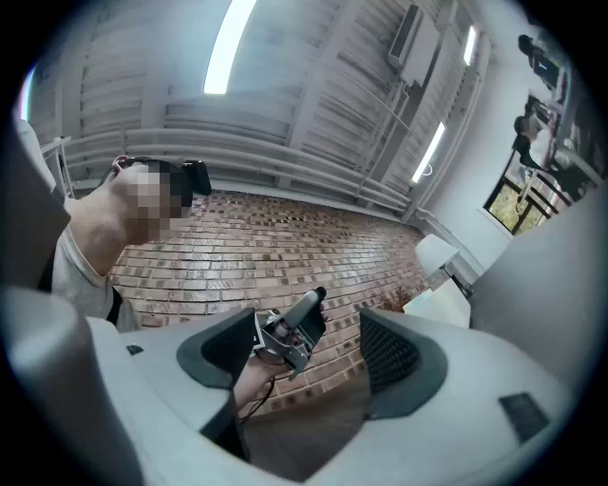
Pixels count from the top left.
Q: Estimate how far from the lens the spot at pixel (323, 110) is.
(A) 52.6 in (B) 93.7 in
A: (A) 52.6 in
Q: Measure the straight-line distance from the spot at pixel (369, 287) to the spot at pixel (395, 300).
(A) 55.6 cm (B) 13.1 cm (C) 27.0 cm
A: (C) 27.0 cm
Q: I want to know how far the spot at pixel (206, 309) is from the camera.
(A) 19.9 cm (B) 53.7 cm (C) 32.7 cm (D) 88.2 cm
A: (B) 53.7 cm
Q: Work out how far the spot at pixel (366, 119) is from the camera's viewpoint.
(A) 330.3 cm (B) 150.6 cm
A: (B) 150.6 cm
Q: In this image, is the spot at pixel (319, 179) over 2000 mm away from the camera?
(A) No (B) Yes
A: (A) No
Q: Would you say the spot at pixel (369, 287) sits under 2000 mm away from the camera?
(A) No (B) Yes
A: (B) Yes
